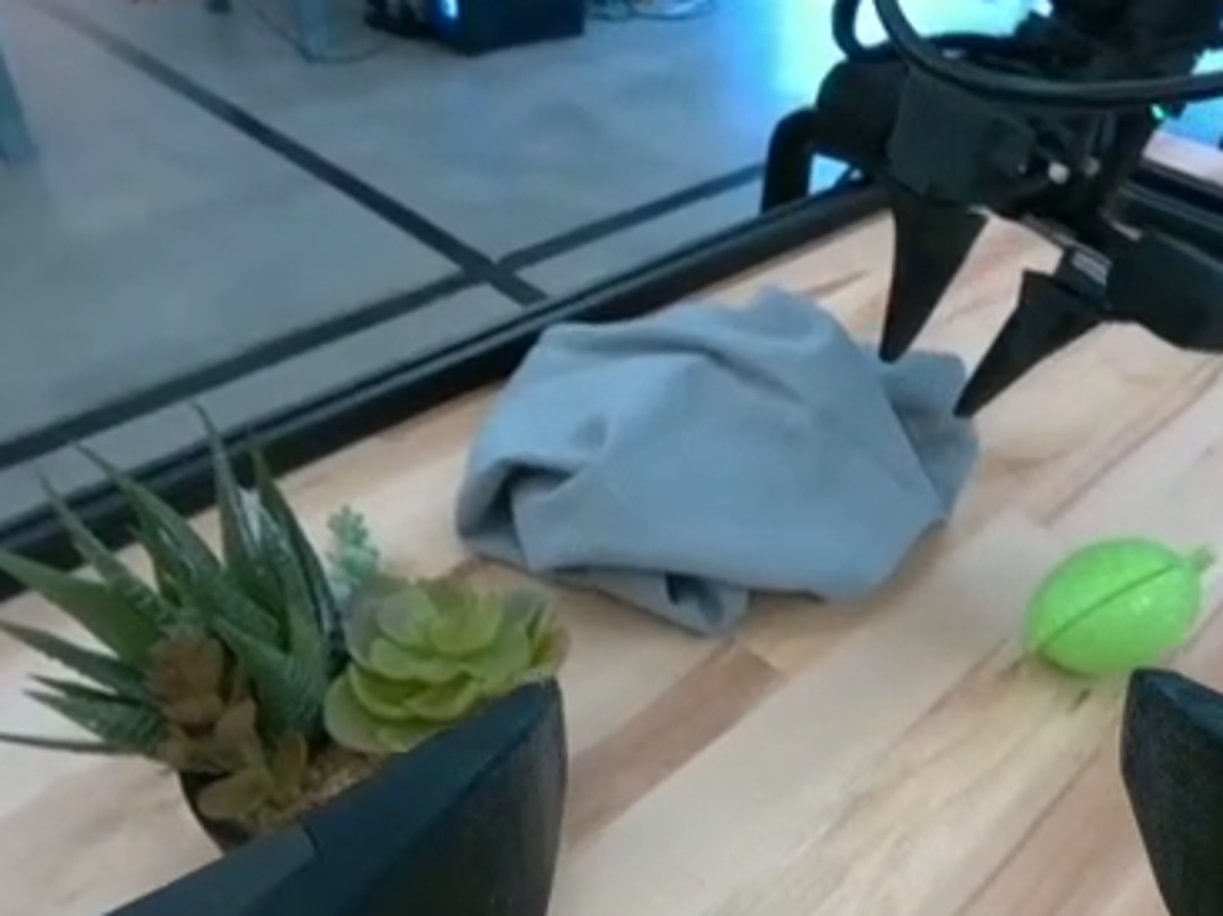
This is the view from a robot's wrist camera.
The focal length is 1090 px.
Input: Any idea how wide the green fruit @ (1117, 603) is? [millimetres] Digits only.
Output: 60
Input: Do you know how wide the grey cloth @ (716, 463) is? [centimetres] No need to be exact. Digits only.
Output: 19
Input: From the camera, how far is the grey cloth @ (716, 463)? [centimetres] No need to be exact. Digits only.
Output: 41
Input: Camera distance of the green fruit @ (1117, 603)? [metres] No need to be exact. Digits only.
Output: 0.39
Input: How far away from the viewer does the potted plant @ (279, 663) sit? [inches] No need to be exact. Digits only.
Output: 11
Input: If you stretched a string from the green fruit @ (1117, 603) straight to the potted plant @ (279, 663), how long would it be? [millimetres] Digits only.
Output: 280
